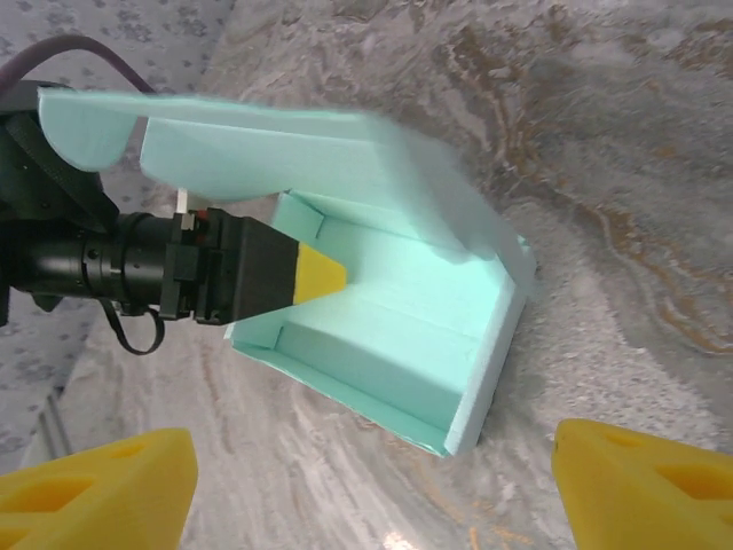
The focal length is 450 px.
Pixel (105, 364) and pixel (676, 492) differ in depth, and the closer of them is pixel (676, 492).
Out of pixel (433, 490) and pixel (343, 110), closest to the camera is pixel (433, 490).
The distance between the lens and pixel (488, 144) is 28.3 centimeters.
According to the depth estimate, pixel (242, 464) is 34.5 centimeters from the camera.
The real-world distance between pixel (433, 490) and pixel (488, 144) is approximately 20.7 centimeters.
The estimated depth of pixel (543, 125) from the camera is 26.1 centimeters.
